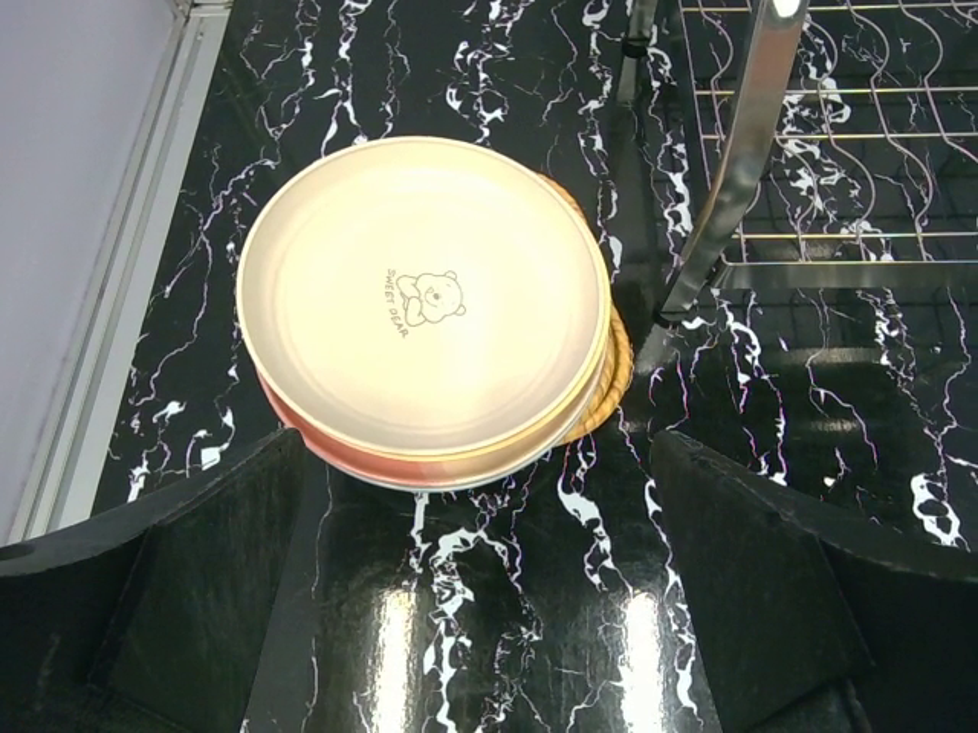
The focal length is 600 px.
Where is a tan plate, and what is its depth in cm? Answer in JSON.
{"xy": [425, 298], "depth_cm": 34.1}
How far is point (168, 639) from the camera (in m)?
0.087
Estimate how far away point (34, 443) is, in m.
0.427
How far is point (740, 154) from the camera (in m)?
0.277
